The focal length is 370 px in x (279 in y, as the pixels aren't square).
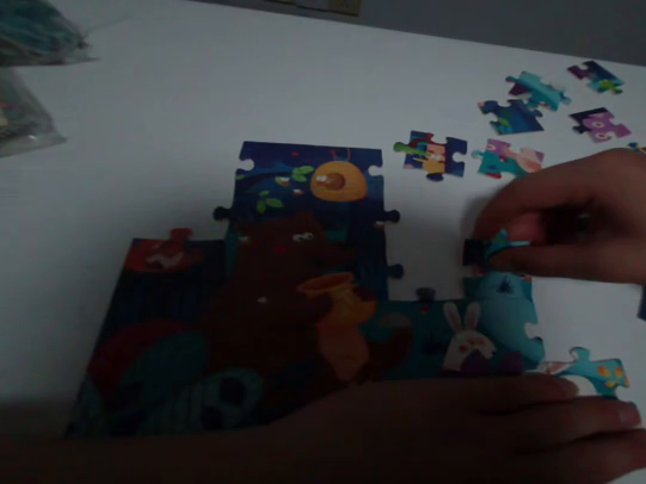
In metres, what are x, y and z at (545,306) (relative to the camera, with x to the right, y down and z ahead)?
(0.131, 0.052, 0.200)

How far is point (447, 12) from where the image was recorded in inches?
40.22

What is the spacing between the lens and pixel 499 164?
24.5cm

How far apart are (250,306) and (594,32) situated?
1435mm

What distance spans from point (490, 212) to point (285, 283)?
0.405ft

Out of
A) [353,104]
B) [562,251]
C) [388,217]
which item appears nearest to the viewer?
[562,251]

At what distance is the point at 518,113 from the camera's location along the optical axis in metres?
0.27

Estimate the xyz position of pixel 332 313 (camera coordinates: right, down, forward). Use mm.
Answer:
(6, 50, 204)

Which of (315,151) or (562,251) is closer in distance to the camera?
(562,251)

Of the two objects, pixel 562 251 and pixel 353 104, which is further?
pixel 353 104

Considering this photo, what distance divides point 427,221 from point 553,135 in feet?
0.51

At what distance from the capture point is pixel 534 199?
16.6cm

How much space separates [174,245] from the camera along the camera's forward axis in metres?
0.22

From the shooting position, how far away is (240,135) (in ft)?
0.84

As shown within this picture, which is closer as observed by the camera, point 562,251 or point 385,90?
point 562,251

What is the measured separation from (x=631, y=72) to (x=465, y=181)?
273mm

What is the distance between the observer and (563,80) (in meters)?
0.29

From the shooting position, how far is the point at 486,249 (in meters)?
0.21

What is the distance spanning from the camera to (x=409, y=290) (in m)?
0.21

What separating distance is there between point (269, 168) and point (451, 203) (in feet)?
0.40

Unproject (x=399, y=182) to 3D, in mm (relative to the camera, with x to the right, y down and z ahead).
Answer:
(51, -53, 241)

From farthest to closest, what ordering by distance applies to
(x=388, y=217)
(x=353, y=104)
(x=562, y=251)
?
1. (x=353, y=104)
2. (x=388, y=217)
3. (x=562, y=251)

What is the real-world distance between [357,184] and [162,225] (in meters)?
0.11
